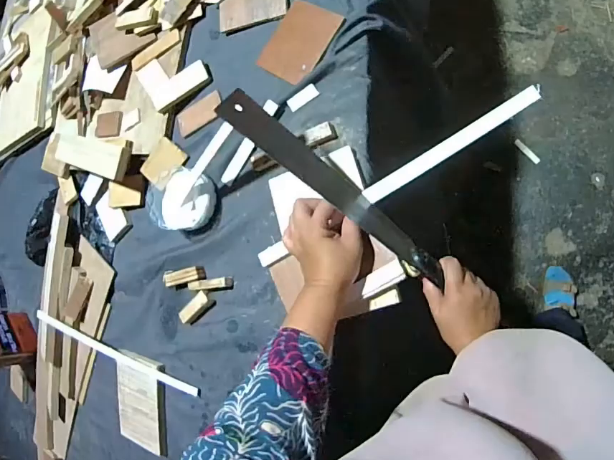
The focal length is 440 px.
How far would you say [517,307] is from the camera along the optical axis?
1084 millimetres

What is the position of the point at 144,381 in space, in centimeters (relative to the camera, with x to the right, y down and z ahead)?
(-26.0, 24.6, 64.5)

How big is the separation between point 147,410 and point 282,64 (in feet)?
1.860

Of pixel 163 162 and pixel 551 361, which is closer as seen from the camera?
pixel 551 361

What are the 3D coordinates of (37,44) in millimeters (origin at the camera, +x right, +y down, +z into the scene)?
(-648, -421, 833)

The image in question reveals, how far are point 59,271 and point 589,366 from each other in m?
0.816

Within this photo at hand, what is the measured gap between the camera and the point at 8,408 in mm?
988

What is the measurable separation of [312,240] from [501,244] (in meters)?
0.845

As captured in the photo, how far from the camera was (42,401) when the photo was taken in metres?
0.798

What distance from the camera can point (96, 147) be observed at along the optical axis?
693 mm

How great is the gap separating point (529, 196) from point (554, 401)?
856 mm

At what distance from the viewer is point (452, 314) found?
0.460 m

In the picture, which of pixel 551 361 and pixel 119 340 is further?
pixel 119 340

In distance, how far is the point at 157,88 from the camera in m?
0.646

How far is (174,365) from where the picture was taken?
628 mm

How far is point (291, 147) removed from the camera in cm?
43.4

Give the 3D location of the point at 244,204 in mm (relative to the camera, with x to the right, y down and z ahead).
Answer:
(-84, -34, 584)

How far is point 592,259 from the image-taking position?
3.312 ft

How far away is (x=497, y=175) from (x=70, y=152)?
1026 millimetres

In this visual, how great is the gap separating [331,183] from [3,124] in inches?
36.31
